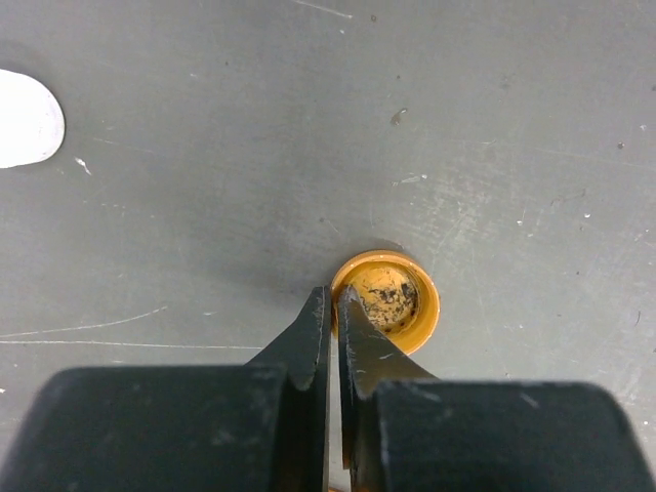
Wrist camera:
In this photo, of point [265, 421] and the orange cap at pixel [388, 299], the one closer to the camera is point [265, 421].
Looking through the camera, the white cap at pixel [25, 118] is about 5.1in away.
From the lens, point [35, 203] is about 5.8in away.
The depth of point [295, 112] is 5.3in.
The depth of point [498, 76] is 5.1in.
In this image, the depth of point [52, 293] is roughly 6.3in.
